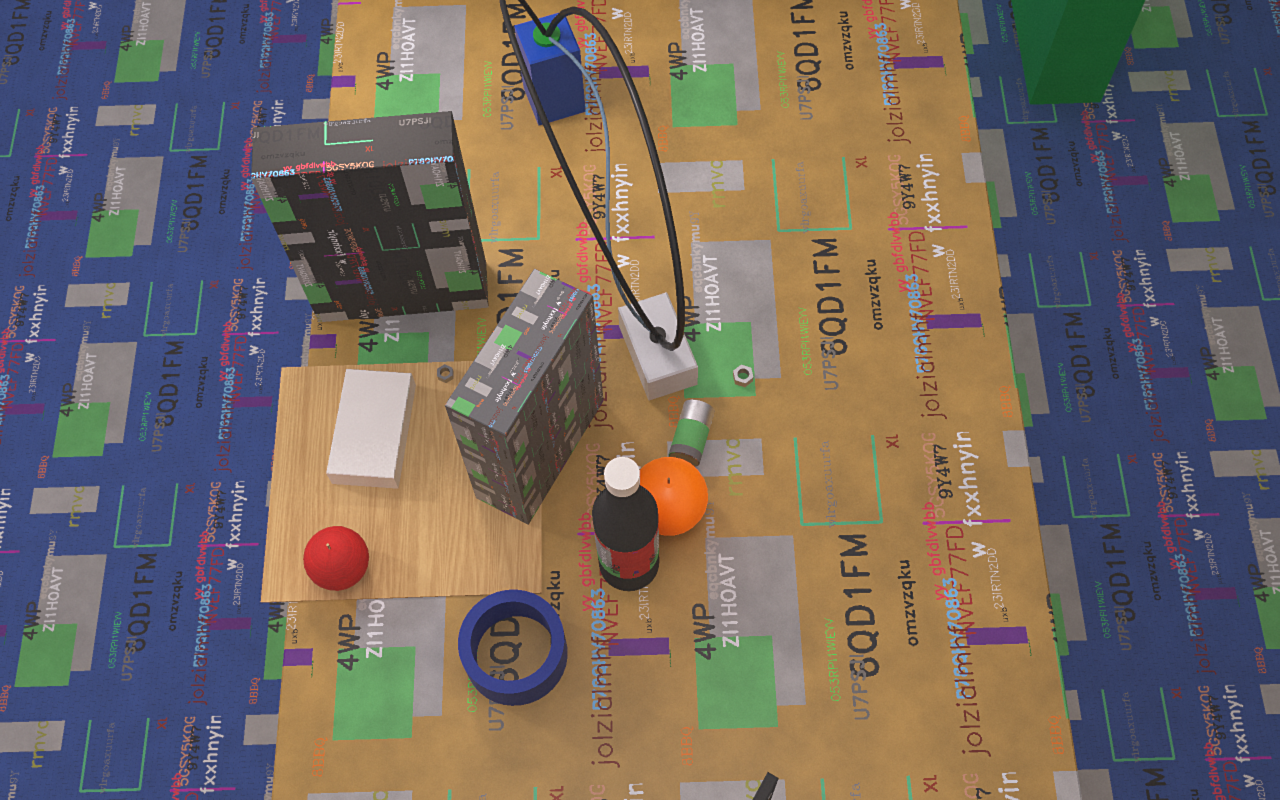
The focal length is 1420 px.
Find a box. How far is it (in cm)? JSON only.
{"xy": [373, 214], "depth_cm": 135.9}
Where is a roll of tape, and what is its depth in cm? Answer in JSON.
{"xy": [495, 613], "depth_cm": 136.6}
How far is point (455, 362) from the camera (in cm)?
151.0
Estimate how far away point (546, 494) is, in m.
1.44
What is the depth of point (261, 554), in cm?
234.6
